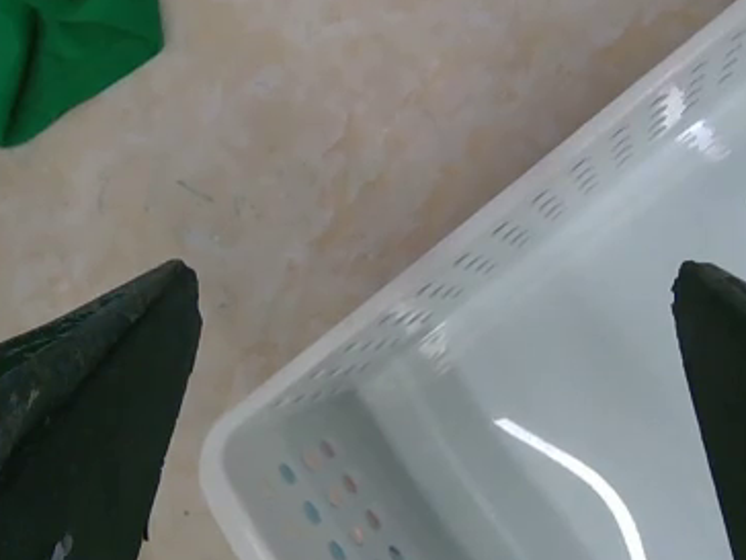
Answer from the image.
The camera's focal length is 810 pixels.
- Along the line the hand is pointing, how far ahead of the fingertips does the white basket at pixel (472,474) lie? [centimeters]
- 2.5cm from the fingertips.
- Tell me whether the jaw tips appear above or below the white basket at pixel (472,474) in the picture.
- The jaw tips appear above the white basket at pixel (472,474) in the picture.
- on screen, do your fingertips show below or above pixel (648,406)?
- In the photo, the fingertips are above pixel (648,406).
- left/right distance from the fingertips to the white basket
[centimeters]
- Estimate: 0.8cm to the right.
